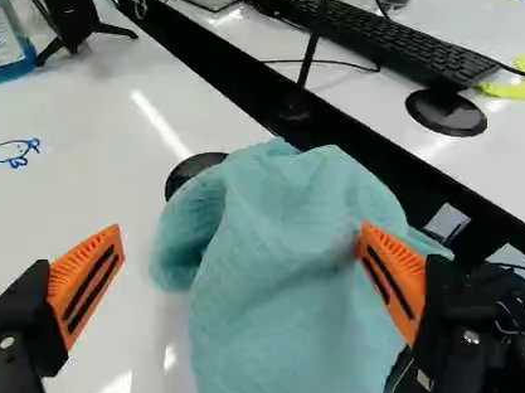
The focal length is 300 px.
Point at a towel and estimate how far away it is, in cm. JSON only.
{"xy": [297, 343], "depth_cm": 15.1}
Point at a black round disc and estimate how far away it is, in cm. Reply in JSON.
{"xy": [443, 112], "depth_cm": 35.6}
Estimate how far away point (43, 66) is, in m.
0.438
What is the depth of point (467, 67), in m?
0.383
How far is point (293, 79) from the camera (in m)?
0.406
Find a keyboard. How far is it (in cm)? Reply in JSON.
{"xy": [440, 64], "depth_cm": 38.4}
